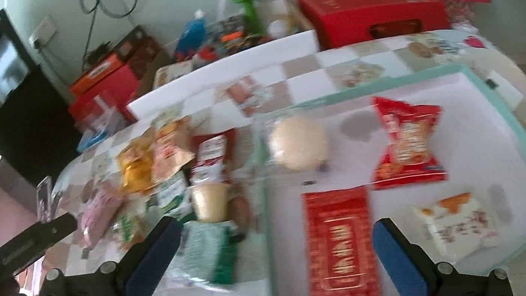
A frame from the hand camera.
### Sorting by position in the frame with the highest in the image listed first, which of the green dumbbell near <250, 8> or the round bun near <299, 143> comes first?
the green dumbbell

### If the green pack near <208, 252> is ranked as more distant from the camera than the green dumbbell near <250, 8>, is that ranking wrong or correct?
wrong

### Listing the round bun near <299, 143> and the green pack near <208, 252> by position from left to right, someone accidentally reversed the order. Which ended up last, the round bun near <299, 143> or the green pack near <208, 252>?
the green pack

### Seen from the camera, does reaching the white-orange pack near <458, 222> from its right put the hand between the green dumbbell near <250, 8> and the white-orange pack near <458, 222>?
no

### Should a person facing the camera turn left to look at the white-orange pack near <458, 222>?
yes

### If the robot pushed the green pack near <208, 252> sideways toward the round bun near <299, 143>, would it push to the left or right, as seen by the camera?
right

